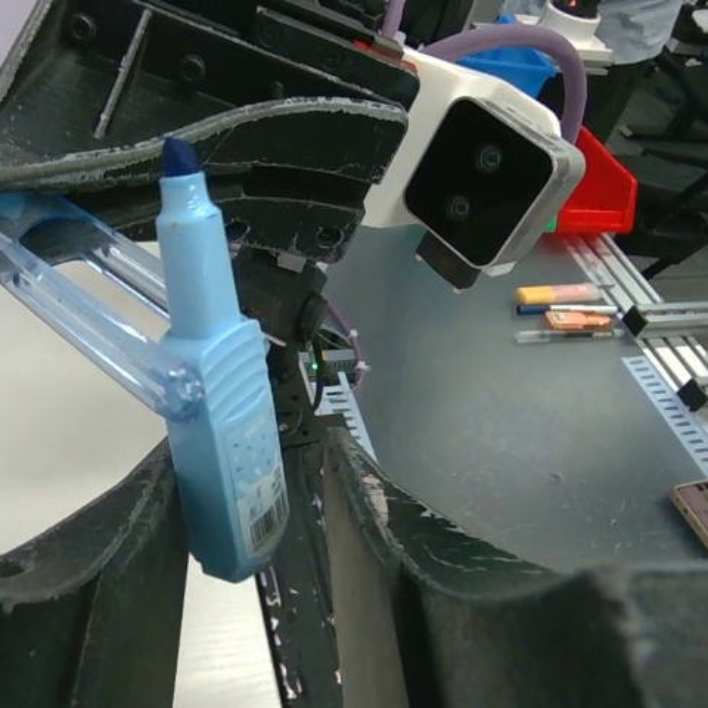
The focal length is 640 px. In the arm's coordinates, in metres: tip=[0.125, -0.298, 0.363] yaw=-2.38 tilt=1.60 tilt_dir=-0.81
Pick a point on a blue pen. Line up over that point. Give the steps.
Blue pen: pixel (226, 449)
Spot straight below the gripper: below the picture
Offset right in the picture ~ -0.009 m
Offset up in the picture ~ -0.025 m, ignoring height (the point only appears above the landing spot because of the viewpoint)
Picture right, in the arm's axes = (cos(yaw), sin(yaw)) = (cos(-2.38), sin(-2.38)) = (-0.724, -0.690)
Picture up, in the arm's axes = (-sin(yaw), cos(yaw)) = (0.690, -0.724)
Move = offset right * picture right + offset up * picture up = -0.009 * (-0.724, -0.690) + (-0.025) * (0.690, -0.724) = (-0.011, 0.024) m
Goal = tip + move = (0.125, -0.298) + (-0.011, 0.024) = (0.114, -0.274) m
Length of the move = sqrt((-0.011)**2 + 0.024**2) = 0.026 m
Lined up to begin with (within 0.02 m)? 0.026 >= 0.02, so no
